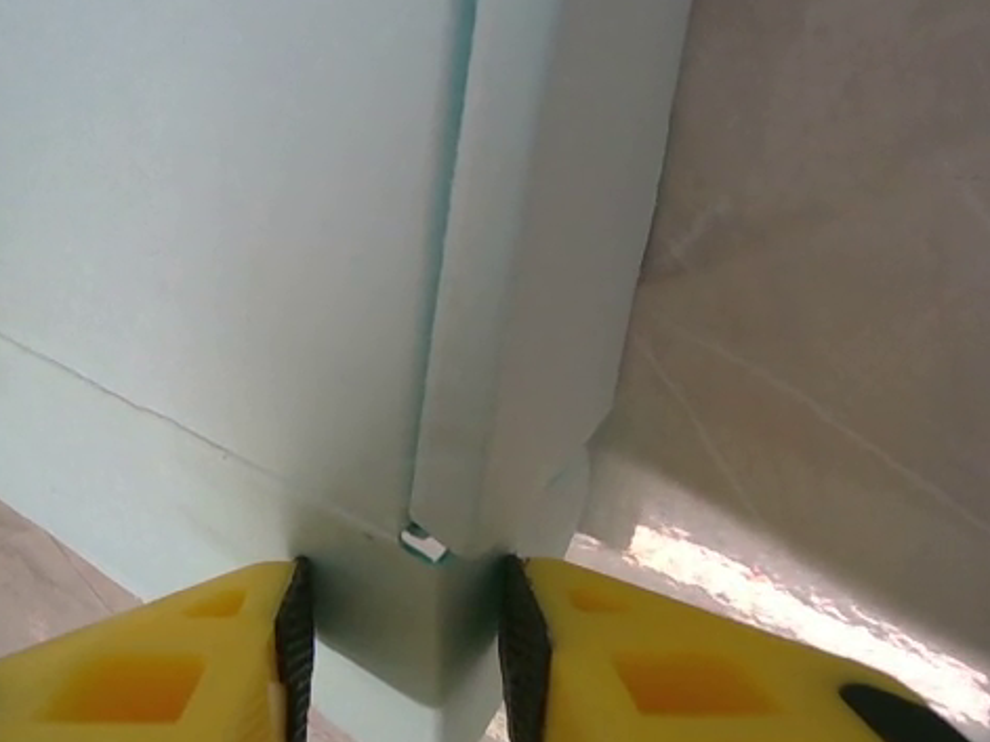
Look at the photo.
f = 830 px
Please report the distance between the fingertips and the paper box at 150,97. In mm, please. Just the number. 61
